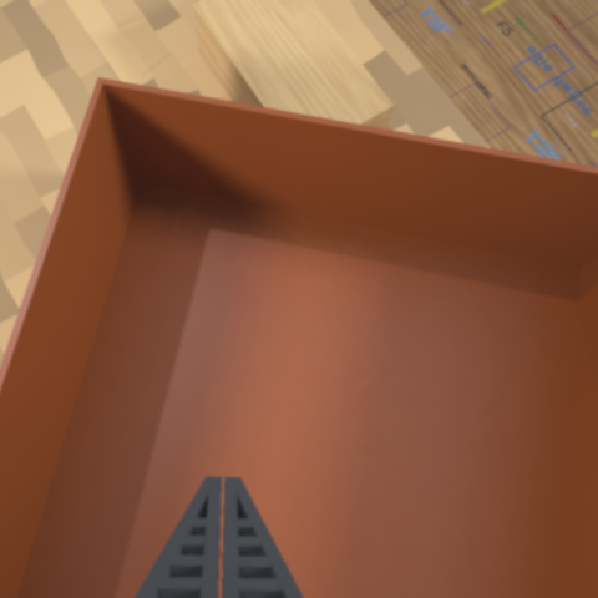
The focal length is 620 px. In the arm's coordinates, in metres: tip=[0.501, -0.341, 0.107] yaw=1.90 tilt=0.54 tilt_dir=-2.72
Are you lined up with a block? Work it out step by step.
Block: at (287, 60)
Going straight down, the gripper lands at: (238, 497)
Error right in the image ≈ 0.020 m
Error up in the image ≈ 0.208 m
Image right, in the arm's axes = (cos(yaw), sin(yaw)) = (cos(1.90), sin(1.90)) = (-0.323, 0.946)
Image up, in the arm's axes = (-sin(yaw), cos(yaw)) = (-0.946, -0.323)
Move = error right · image right + error up · image up = 0.020 · (-0.323, 0.946) + 0.208 · (-0.946, -0.323) = (-0.203, -0.048) m
New position = tip + move = (0.501, -0.341) + (-0.203, -0.048) = (0.298, -0.389) m
Length of the move = √((-0.203)² + (-0.048)²) = 0.209 m
Lined up (within 0.02 m)? 0.209 ≥ 0.02, so no
